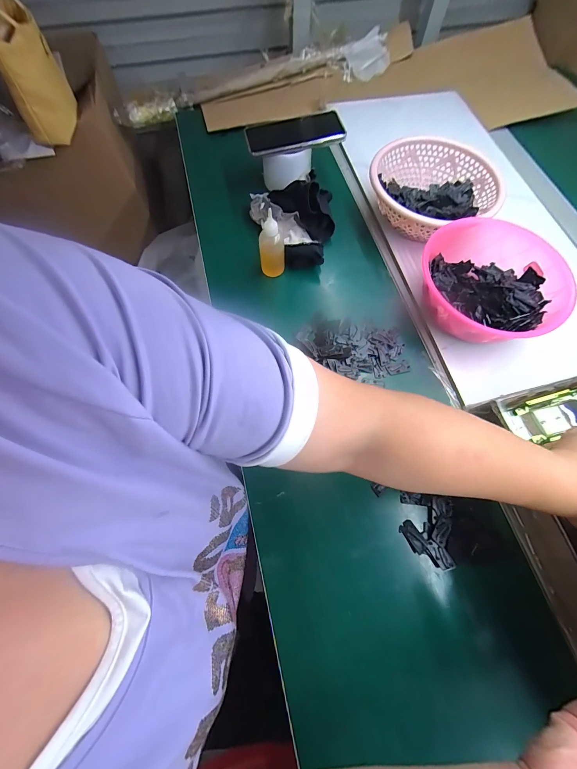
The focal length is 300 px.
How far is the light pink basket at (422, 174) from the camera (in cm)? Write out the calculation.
Edge pixels: (372, 187), (503, 188)
Real span ~ 22.2 cm
Apparent span = sqrt((503 - 372)**2 + (188 - 187)**2) = 131 px
Depth = focal length * real span / apparent span = 300 * 22.2 / 131 = 50.8 cm
